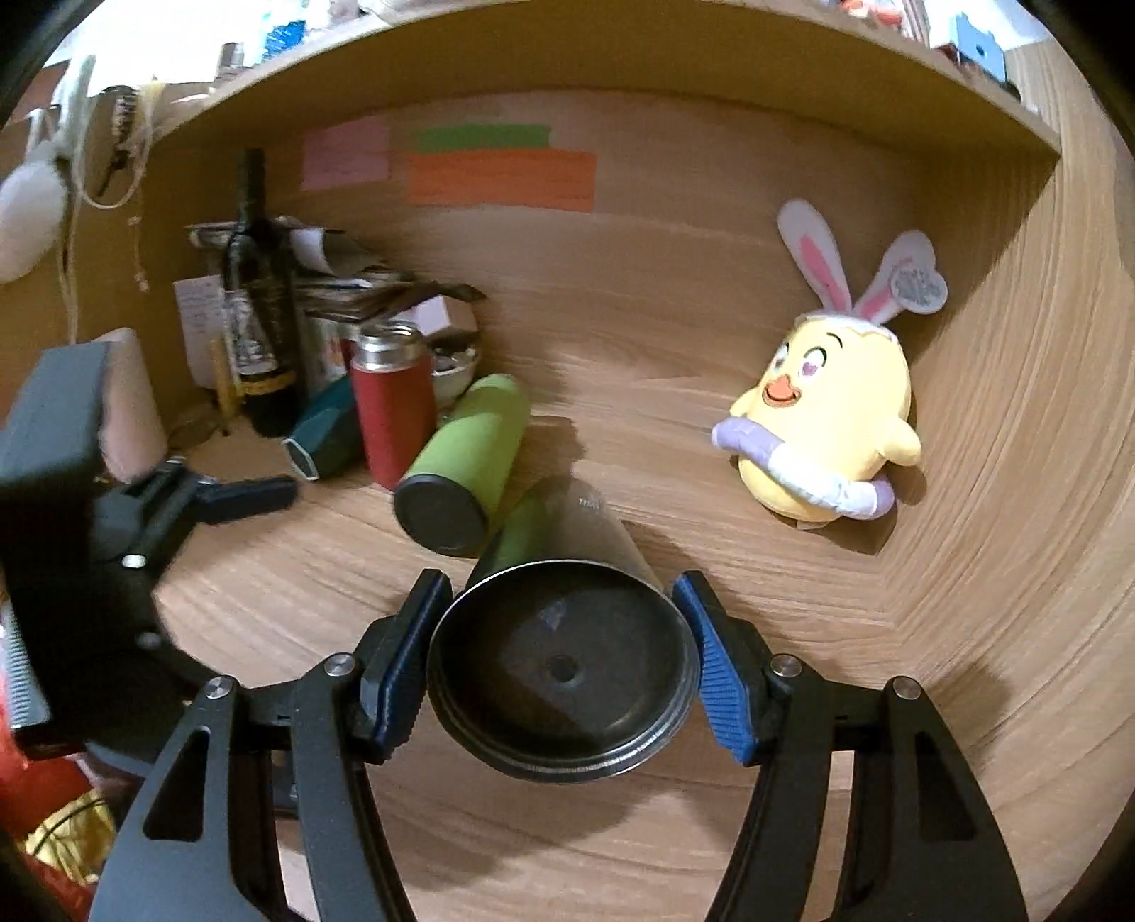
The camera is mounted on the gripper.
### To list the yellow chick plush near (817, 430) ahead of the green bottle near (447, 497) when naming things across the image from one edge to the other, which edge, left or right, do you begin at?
right

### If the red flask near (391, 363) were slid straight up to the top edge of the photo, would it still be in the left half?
yes

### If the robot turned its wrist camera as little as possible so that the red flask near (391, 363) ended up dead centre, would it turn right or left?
left

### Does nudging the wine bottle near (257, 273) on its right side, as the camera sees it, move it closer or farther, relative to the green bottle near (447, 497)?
farther

